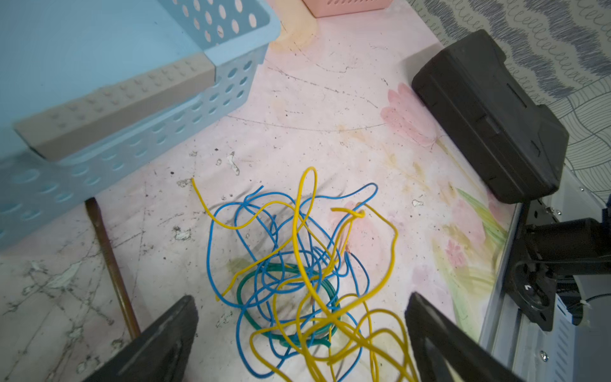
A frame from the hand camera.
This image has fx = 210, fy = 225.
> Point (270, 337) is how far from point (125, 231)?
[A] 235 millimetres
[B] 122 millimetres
B
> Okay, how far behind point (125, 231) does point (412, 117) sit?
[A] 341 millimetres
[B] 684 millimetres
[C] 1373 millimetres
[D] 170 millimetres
D
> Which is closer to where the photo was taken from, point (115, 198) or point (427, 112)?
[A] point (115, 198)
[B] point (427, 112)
A
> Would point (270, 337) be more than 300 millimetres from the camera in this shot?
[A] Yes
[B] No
B
